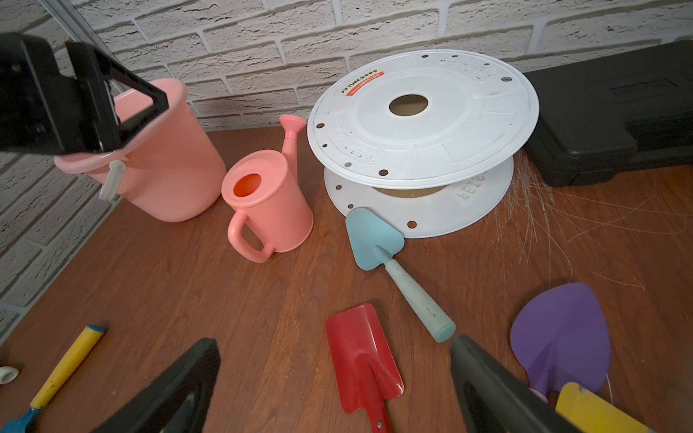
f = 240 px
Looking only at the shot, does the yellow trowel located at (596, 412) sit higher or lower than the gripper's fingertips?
Lower.

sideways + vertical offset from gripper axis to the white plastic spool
Right: 14.2 cm / up: 4.6 cm.

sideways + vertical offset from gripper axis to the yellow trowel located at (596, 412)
Right: 21.2 cm / down: 13.6 cm.

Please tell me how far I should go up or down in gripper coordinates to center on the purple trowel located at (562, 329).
Down: 11.6 cm.

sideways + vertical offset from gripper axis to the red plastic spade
Right: 2.7 cm / down: 17.0 cm.

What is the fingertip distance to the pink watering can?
23.7 cm.

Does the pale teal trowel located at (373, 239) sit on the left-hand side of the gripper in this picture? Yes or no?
No.

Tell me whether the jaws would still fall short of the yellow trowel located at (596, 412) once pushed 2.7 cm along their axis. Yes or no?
Yes.

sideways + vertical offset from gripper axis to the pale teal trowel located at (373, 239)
Right: 5.1 cm / down: 9.6 cm.

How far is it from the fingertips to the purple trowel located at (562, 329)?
27.4 cm.

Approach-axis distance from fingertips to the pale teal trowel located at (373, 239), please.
22.9 cm.

